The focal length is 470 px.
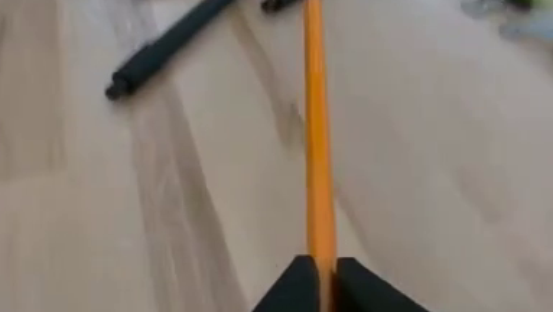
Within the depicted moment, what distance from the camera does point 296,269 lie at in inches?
3.75

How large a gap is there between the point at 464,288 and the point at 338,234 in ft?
0.146

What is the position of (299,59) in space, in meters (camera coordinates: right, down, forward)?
(0.011, -0.047, 0.236)

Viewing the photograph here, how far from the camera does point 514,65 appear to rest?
259mm

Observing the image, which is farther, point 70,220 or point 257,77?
point 257,77

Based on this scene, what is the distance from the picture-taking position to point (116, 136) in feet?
0.597

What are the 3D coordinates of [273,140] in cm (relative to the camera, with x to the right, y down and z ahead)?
(-0.1, -0.6, 19.1)

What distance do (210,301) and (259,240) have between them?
2.7cm

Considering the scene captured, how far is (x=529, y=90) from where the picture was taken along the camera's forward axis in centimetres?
24.2

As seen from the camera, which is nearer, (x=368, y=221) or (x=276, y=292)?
(x=276, y=292)

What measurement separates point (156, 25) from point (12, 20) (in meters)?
0.068

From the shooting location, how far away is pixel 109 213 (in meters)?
0.155

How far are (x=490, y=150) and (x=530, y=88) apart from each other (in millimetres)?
65

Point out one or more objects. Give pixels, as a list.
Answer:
- orange pencil (315, 122)

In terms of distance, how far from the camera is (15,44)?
8.58 inches

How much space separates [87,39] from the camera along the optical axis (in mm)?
227

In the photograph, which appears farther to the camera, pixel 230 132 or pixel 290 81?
pixel 290 81

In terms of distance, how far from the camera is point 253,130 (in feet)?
0.636
